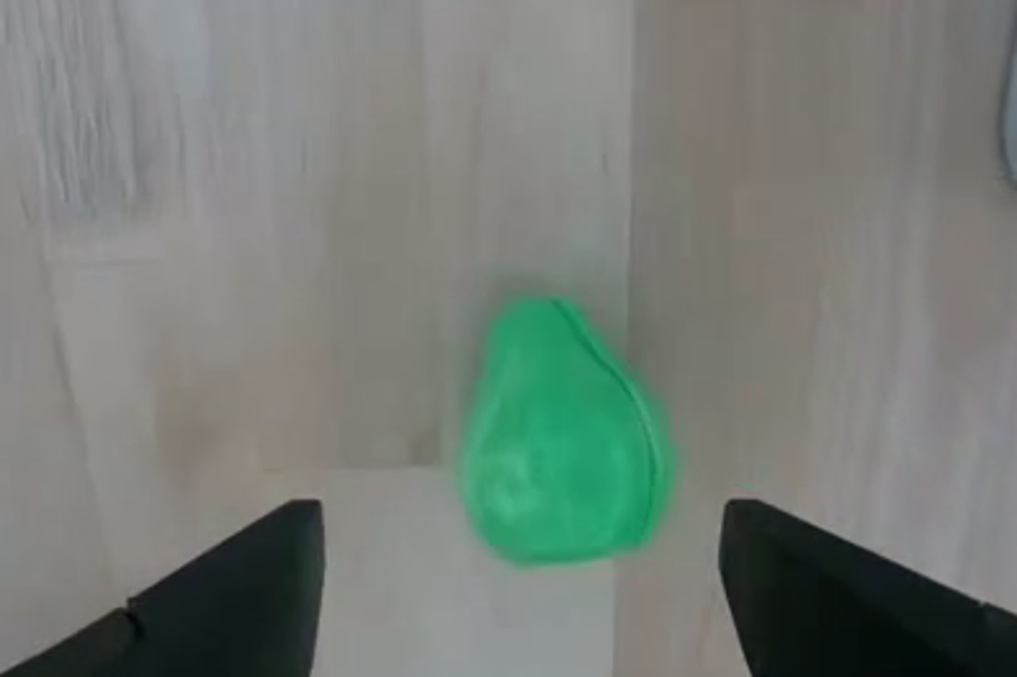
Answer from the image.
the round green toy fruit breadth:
1.7 inches
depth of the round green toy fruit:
6.8 inches
